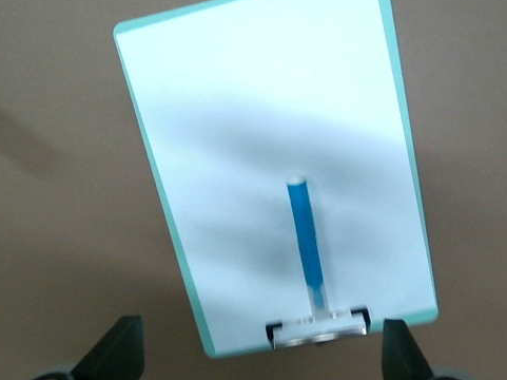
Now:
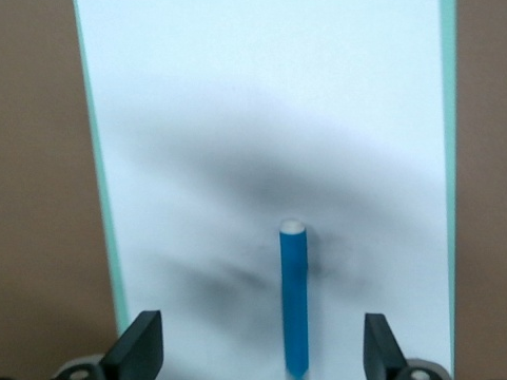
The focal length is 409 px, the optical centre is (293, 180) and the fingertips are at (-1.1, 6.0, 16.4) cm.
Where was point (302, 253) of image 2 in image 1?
[306, 199]
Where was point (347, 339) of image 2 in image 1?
[349, 257]
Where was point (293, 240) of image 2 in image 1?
[297, 189]
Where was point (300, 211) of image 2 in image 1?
[301, 168]
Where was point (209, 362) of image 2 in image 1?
[251, 290]
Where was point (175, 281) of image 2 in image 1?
[219, 235]
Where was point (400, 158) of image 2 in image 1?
[368, 123]
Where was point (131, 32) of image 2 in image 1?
[159, 56]
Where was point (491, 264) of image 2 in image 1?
[448, 187]
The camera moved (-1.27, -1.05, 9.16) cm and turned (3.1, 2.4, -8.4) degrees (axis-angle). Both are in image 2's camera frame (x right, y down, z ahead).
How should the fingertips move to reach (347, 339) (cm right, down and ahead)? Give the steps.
In image 1: (349, 257)
Lens distortion: small
Corrected for the turn = (349, 257) rotated by (-3.1, -2.4, 8.4) degrees = (319, 286)
Parallax in y = 286 - 339 = -53 px
Pixels from centre = 286 - 180 = 106 px
Depth = (focal length * move down - pixels from centre * move ahead) / parallax = (409 * (-1.05) - 106 * 9.16) / (-53) = (-429.45 - 970.96) / (-53) = -1400.41 / (-53) = 26.4 cm
Right of the camera = (x - centre x) * depth / focal length = (347 - 293) * 26.4 / 409 = 3.5 cm
Down from the camera = (y - centre y) * depth / focal length = (339 - 180) * 26.4 / 409 = 10.3 cm
From the fingertips = (right, down, depth) - fingertips = (3.5, 10.3, 26.4) - (-1.1, 6.0, 16.4) = (4.6, 4.3, 10.0) cm
Is that point where the fingertips would close? no
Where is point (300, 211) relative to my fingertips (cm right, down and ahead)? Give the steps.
In image 1: (301, 168)
Lens distortion: small
Corrected for the turn = (301, 168) rotated by (-3.1, -2.4, 8.4) degrees = (284, 190)
Parallax in y = 190 - 211 = -21 px
Pixels from centre = 190 - 180 = 10 px
Depth = (focal length * move down - pixels from centre * move ahead) / parallax = (409 * (-1.05) - 10 * 9.16) / (-21) = (-429.45 - 91.6) / (-21) = -521.05 / (-21) = 24.8 cm
Right of the camera = (x - centre x) * depth / focal length = (300 - 293) * 24.8 / 409 = 0.4 cm
Down from the camera = (y - centre y) * depth / focal length = (211 - 180) * 24.8 / 409 = 1.9 cm
From the fingertips = (right, down, depth) - fingertips = (0.4, 1.9, 24.8) - (-1.1, 6.0, 16.4) = (1.5, -4.1, 8.4) cm
Is that point where the fingertips would close? no
